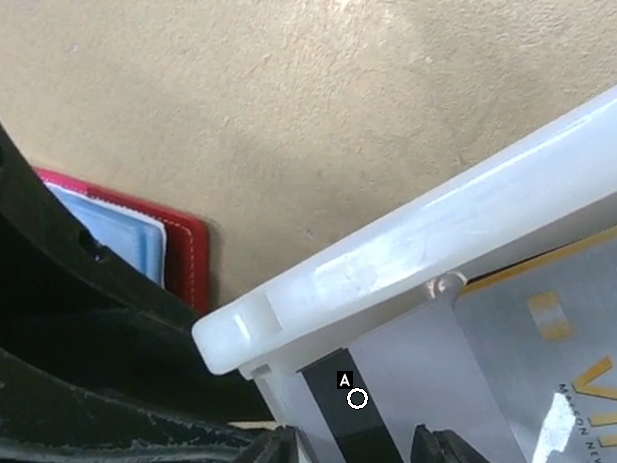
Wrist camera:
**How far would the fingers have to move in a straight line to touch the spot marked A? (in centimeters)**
~0.7 cm.

